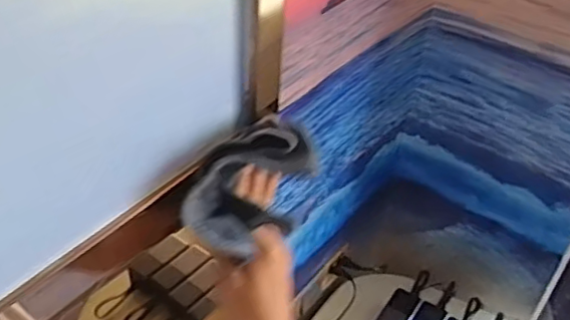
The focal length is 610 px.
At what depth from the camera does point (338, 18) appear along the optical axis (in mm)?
814

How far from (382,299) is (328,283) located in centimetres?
11.0

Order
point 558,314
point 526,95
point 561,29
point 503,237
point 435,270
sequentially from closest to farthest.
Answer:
point 561,29, point 526,95, point 503,237, point 435,270, point 558,314

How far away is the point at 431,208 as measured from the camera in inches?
49.62

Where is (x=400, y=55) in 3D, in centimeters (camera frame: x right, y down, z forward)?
(19.4, -17.5, 105.6)

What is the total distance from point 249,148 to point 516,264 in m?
0.921

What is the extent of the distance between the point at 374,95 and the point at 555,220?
1.300ft

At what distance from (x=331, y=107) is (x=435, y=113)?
331mm

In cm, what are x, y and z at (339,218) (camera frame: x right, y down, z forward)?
(10.0, 10.8, 113.5)

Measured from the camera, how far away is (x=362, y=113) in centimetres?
102.8

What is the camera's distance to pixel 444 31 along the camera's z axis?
1.079 metres

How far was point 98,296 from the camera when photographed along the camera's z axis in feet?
3.899

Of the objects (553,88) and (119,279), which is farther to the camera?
(119,279)

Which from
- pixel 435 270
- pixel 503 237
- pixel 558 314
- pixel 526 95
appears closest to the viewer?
pixel 526 95

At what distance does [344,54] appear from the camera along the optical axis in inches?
34.43

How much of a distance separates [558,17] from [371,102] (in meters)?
0.302

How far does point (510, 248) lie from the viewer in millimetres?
1191

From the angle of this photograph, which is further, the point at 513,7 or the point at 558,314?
the point at 558,314

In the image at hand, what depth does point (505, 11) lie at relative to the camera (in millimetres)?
997

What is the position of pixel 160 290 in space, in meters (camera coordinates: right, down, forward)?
(-0.242, 0.253, 1.169)

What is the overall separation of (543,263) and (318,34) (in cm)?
66.9

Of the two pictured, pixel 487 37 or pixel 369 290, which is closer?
pixel 487 37

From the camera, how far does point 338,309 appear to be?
3.871 feet
